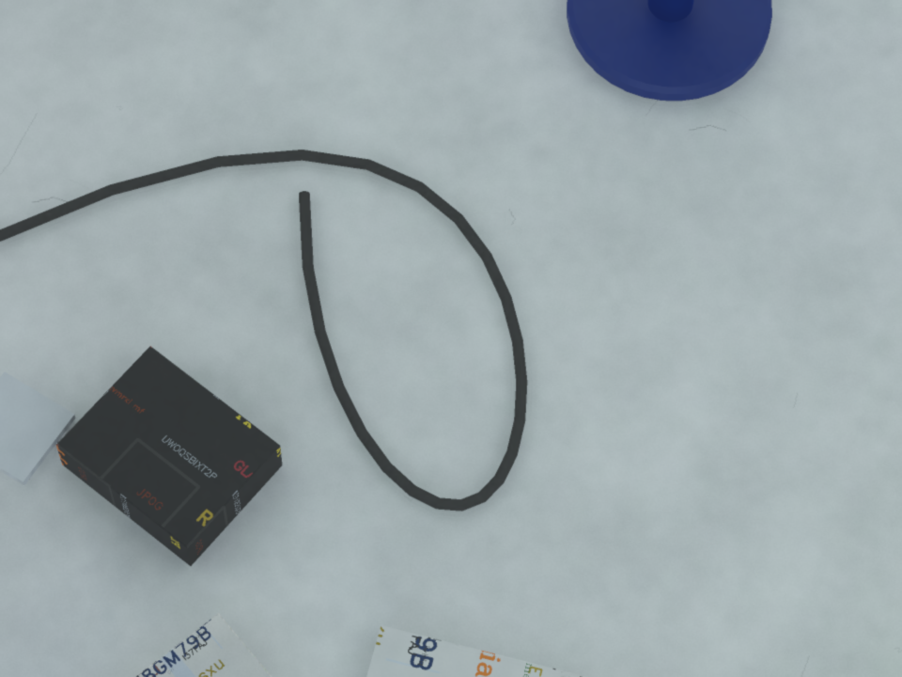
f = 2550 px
The surface at [769, 11] and the surface at [633, 426] sit about 0.28 meters from each other.
The range from the camera to the surface at [756, 28] is 1.51 meters.
The camera depth at the surface at [769, 11] is 1.51 meters.
In the real scene, the box seen at [170, 455] and the surface at [740, 198] are separated by 0.36 meters, point to point.
Going straight from the surface at [163, 455] to the surface at [756, 28] covers 0.44 meters.
From the viewpoint of this photo, the box seen at [170, 455] is 1.37 meters away.
